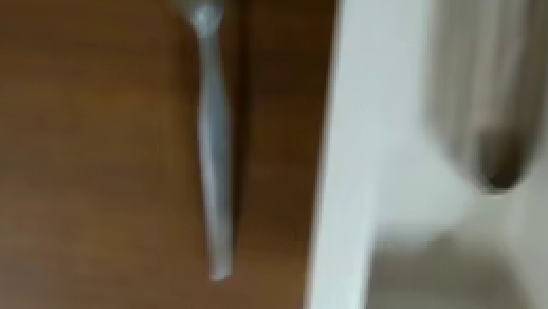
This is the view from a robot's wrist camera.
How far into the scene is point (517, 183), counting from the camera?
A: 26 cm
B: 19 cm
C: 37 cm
A: 26 cm
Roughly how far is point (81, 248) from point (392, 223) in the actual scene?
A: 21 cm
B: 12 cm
B: 12 cm
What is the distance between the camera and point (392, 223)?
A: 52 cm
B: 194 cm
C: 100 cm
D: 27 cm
D: 27 cm
